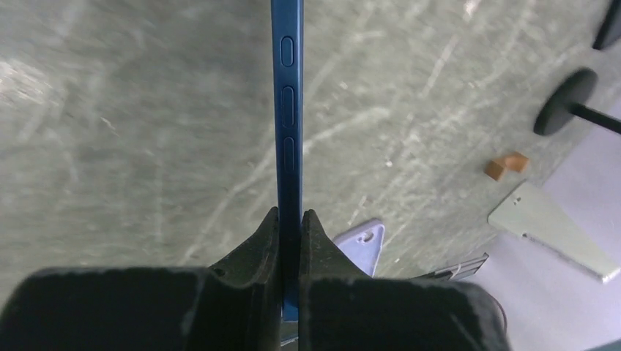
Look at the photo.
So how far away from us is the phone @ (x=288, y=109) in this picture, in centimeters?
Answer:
It's roughly 9.8 cm from the lens.
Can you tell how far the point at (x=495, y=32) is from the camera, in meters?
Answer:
Estimated at 0.306 m.
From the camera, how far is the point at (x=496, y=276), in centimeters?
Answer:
About 84.0 cm.
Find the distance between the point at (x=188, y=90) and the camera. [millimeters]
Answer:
Close to 189 mm.
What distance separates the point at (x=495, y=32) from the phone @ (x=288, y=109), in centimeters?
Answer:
~30.5 cm
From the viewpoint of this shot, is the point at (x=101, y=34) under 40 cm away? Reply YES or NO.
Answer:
YES
